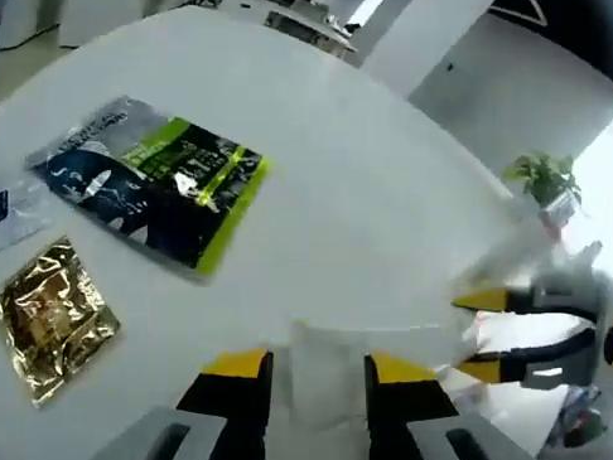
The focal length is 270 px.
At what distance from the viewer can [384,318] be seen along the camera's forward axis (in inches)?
7.02

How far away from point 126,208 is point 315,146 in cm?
20.6

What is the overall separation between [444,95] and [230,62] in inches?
125.34

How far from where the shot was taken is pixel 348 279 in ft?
0.608

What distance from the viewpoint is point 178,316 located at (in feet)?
0.376

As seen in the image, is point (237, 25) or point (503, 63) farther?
point (503, 63)

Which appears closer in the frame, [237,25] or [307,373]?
[307,373]

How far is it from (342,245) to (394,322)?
71mm

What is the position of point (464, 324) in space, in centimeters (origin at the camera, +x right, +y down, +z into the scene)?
(12.2, 7.4, 17.1)

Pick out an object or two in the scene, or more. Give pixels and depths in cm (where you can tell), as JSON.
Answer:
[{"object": "small blue sachet", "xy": [0, 212]}, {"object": "potted plant", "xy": [542, 175], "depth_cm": 69.2}, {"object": "gold sachet", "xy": [44, 314]}]

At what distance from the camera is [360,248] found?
212mm

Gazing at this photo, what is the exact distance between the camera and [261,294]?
0.146 metres

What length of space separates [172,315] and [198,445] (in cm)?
7.5

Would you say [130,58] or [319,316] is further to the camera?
[130,58]

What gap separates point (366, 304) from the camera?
17.9cm

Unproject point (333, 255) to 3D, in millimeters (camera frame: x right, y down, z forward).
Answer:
(20, 18, 193)

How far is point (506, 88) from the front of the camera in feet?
6.152

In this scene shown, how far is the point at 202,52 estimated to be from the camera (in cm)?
32.3
